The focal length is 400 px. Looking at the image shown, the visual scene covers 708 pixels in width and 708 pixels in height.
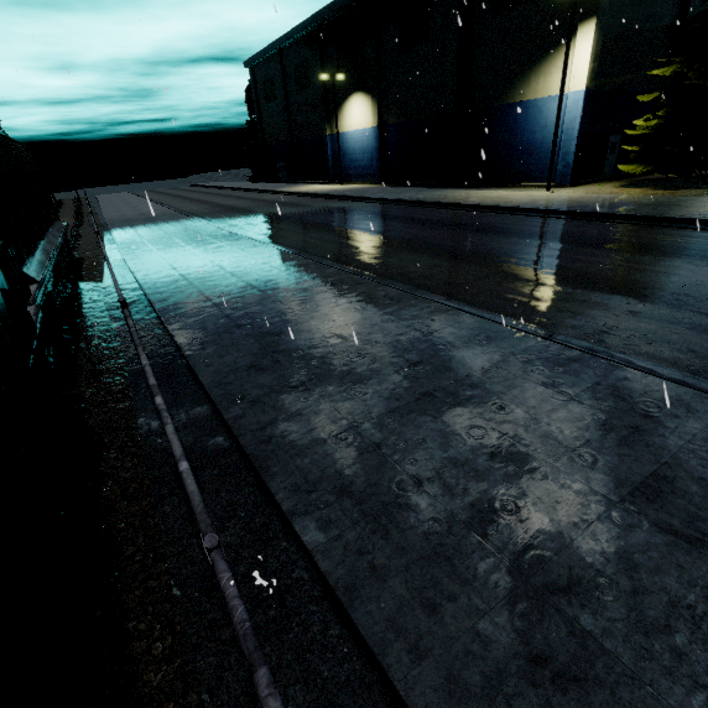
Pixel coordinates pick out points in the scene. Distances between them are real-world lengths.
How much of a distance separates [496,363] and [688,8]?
117 feet

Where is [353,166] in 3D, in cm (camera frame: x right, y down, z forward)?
(-13, -2098, 4480)

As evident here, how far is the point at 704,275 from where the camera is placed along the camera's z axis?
31.1 feet

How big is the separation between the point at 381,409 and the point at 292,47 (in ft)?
187

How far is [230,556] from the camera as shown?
11.6ft

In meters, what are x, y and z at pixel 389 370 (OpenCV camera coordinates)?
(0.53, 0.26, 6.03)

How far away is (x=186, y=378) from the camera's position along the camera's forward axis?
667 centimetres

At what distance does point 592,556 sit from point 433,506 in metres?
1.27

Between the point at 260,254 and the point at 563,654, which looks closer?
the point at 563,654

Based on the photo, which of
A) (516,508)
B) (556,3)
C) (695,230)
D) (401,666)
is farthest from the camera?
(556,3)

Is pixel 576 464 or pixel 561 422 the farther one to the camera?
pixel 561 422

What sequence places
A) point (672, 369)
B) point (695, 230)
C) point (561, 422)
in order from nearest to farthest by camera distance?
point (561, 422)
point (672, 369)
point (695, 230)

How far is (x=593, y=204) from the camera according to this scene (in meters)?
18.1

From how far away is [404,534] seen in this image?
3.43m

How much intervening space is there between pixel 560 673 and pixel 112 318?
35.2 feet

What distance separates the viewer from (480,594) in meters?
2.92

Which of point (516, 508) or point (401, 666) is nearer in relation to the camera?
point (401, 666)

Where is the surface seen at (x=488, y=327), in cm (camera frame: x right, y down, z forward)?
(240, -47, 717)

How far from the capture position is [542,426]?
4595 millimetres

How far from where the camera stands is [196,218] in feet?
84.5

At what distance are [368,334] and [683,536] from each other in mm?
5052

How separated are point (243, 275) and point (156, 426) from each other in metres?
7.25

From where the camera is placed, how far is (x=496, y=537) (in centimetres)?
334
